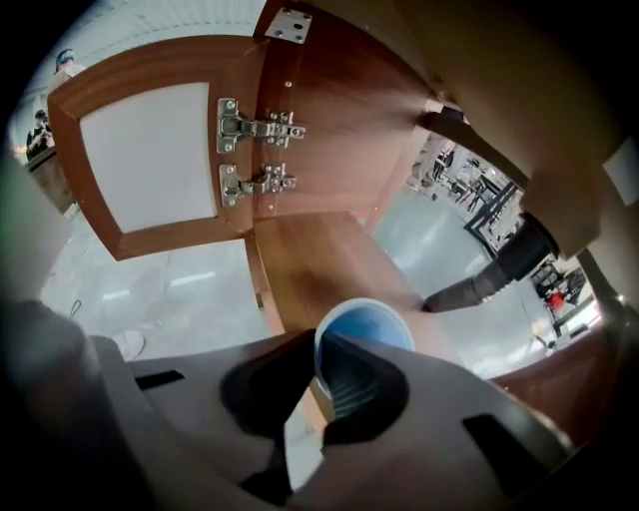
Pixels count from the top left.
- farther target (pixel (413, 141), pixel (265, 181)): pixel (413, 141)
- greater camera distance (pixel (254, 176), pixel (244, 224)): pixel (244, 224)
- brown shelf board in frame: true
